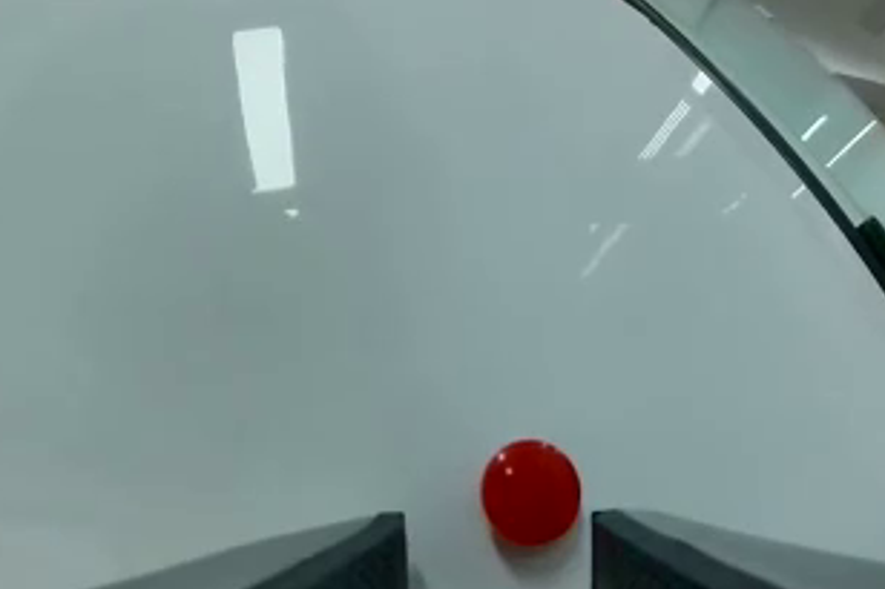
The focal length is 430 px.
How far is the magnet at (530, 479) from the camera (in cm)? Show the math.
Physical span ≈ 3.0 cm
Edge pixels: (530, 441), (530, 544)
Apparent span = 544 − 441 = 103 px
Distance = focal length × physical span / apparent span = 430 × 3.0 / 103 = 12.5 cm
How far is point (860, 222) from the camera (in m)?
0.270
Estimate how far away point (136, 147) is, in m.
0.138
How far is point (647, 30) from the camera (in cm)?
32.3
